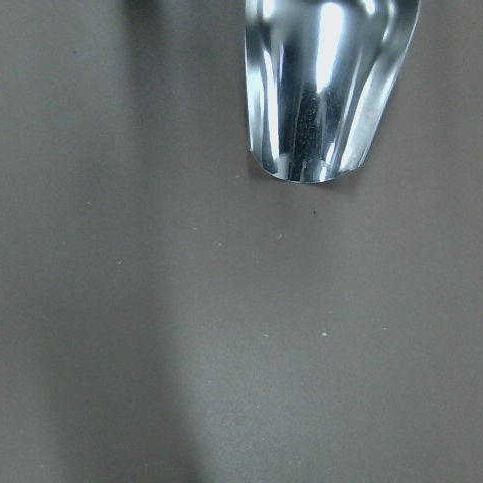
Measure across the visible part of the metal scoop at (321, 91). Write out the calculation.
Real size ≈ 8.4 cm
Opposite edges: (247, 91), (390, 91)
Size in pixels = 390 - 247 = 143 px
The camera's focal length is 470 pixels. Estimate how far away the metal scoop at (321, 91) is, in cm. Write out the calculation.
Distance from the camera = focal length × real size / size in pixels = 470 × 8.4 / 143 = 27.6 cm
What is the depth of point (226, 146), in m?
0.303
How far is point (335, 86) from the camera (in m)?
0.276
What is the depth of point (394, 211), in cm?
30.3
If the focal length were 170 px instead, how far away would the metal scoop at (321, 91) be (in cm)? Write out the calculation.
Distance from the camera = focal length × real size / size in pixels = 170 × 8.4 / 143 = 10.0 cm
